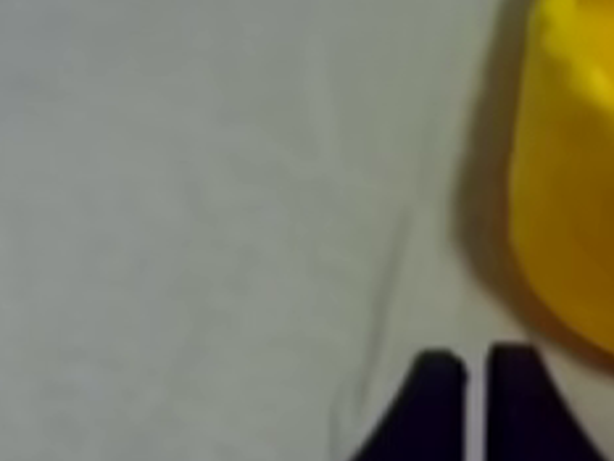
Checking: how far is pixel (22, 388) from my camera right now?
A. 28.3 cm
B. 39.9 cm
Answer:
A. 28.3 cm
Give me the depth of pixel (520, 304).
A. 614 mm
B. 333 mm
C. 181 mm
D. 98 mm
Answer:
B. 333 mm
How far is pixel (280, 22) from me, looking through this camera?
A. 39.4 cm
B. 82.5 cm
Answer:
A. 39.4 cm
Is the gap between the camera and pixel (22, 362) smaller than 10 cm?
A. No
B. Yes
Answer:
A. No
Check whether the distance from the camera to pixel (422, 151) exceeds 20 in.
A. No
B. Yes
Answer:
A. No
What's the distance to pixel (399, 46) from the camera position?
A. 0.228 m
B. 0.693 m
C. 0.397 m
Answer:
C. 0.397 m
